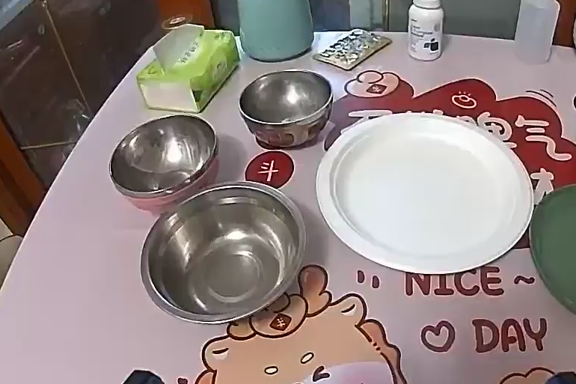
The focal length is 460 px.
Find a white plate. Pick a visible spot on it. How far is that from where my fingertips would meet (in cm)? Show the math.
Where the fingertips would meet: pixel (347, 367), depth ~ 13.1 cm
White plate: pixel (425, 192), depth ~ 48.4 cm
Forward = object depth - fingertip depth = 48.4 - 13.1 = 35.3 cm
Right of the fingertips ~ 8.2 cm
Down from the fingertips ~ -9.4 cm
Total distance = sqrt(forward**2 + right**2 + down**2) = sqrt(35.3**2 + 8.2**2 + (-9.4)**2) = 37.4 cm
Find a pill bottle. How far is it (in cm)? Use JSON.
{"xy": [427, 25], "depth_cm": 59.8}
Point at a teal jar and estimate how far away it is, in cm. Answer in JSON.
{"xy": [274, 12], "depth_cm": 59.2}
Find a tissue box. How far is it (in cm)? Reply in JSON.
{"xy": [189, 68], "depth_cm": 56.6}
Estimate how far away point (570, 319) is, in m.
0.392
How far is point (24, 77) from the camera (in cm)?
84.0
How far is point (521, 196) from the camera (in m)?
0.459
